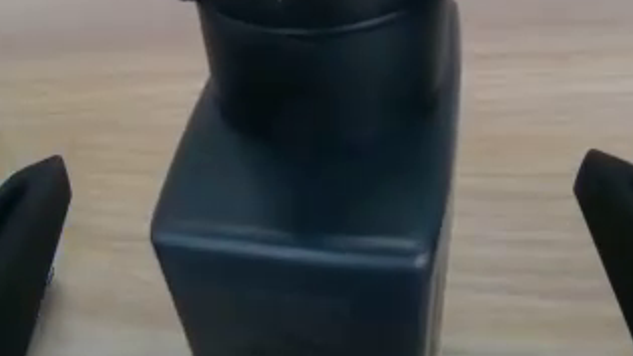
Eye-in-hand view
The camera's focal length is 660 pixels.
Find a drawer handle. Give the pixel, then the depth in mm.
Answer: There isn't a drawer handle in this view.
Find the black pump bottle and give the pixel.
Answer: (x=312, y=324)
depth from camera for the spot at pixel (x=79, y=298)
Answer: Looks like 208 mm.
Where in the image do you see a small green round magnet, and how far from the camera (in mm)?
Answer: There isn't a small green round magnet in this view.
